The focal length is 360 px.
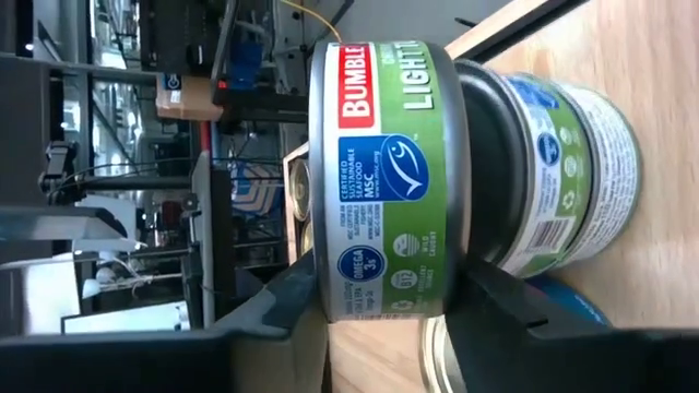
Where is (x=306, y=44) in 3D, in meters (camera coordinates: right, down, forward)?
(-0.393, -1.229, 2.834)

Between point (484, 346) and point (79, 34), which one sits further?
point (79, 34)

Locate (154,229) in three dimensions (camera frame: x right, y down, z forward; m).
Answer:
(-1.636, 0.263, 2.872)

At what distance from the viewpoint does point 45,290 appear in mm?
2588

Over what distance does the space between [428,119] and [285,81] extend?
3025 mm

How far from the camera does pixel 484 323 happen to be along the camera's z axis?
2.89 inches

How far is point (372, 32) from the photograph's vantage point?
194.4 cm

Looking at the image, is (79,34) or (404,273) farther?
(79,34)

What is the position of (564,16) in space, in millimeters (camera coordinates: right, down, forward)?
(95, -82, 160)

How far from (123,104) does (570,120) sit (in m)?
3.834

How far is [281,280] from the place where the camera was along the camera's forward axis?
78mm

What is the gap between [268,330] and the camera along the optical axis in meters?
0.058

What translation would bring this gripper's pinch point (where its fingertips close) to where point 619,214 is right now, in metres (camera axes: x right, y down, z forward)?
(0.084, -0.012, 0.017)

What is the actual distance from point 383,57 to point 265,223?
11.477 feet

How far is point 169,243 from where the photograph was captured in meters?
2.917

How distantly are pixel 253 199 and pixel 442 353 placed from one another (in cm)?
308.7

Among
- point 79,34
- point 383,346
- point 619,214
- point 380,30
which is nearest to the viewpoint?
point 619,214

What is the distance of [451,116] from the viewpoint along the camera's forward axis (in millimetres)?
77

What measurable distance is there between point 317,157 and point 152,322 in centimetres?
301.6

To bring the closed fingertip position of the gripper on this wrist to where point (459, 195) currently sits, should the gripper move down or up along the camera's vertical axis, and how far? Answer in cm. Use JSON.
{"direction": "up", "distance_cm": 1.9}

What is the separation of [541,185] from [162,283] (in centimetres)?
314.3

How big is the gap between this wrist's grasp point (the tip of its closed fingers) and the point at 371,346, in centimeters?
34.5

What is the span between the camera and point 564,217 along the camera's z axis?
111 millimetres

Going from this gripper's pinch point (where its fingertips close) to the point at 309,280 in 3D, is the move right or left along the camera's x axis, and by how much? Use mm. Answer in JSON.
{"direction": "left", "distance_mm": 21}

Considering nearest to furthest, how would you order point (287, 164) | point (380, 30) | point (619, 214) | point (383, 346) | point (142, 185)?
point (619, 214) < point (383, 346) < point (287, 164) < point (142, 185) < point (380, 30)

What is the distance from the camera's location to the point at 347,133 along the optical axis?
7.5cm
